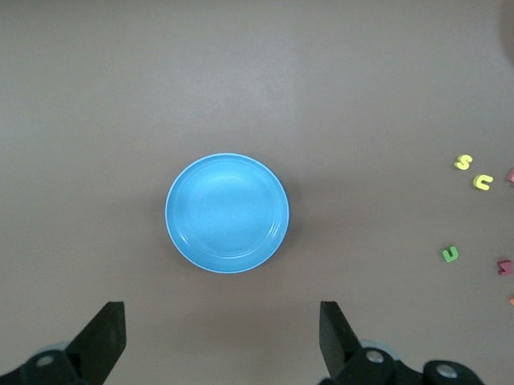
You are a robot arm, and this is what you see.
- Report the distance the blue plate at column 227, row 206 lies ahead of the fingertips along the gripper's heading. I need it in centimetres.
- 38.4 centimetres more.
